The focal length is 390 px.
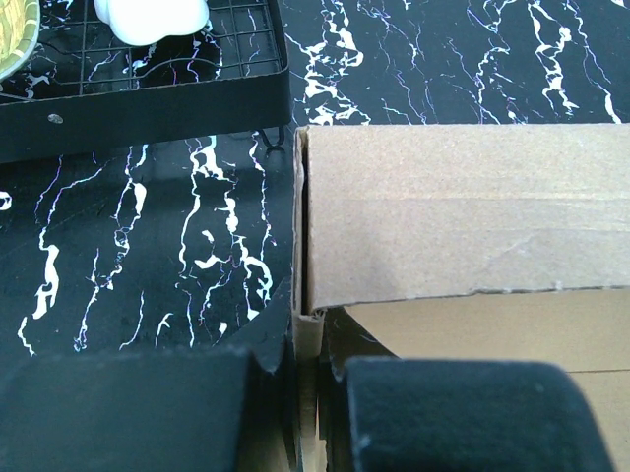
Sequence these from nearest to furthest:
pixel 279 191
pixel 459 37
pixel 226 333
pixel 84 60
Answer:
1. pixel 226 333
2. pixel 279 191
3. pixel 84 60
4. pixel 459 37

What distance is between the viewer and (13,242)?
270 millimetres

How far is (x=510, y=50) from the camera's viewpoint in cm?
36.5

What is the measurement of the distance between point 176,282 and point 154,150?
11.5 centimetres

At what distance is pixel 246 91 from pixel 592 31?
364mm

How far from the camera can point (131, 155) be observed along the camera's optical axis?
302 millimetres

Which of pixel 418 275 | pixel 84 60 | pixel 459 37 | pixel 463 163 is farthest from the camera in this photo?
pixel 459 37

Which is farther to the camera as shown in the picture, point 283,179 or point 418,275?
point 283,179

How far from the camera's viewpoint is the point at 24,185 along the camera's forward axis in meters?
0.289

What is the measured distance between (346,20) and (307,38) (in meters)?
0.048

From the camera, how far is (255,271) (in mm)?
266

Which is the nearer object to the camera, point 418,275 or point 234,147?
point 418,275

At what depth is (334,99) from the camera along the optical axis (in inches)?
13.08

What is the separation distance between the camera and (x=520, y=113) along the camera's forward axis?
33.3 cm

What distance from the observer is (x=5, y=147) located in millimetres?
254

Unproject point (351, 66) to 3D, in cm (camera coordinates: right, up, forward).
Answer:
(3.2, 15.9, 35.0)

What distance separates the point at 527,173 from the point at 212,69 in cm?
31.0

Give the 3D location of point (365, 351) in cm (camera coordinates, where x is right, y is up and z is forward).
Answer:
(1.1, -2.4, 8.2)

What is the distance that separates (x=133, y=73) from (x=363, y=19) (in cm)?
22.4

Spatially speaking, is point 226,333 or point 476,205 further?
point 226,333

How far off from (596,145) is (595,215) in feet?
0.099

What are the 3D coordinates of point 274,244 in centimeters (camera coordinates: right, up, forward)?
(-3.0, -0.3, 27.5)

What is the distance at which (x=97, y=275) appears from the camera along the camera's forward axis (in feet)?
0.859
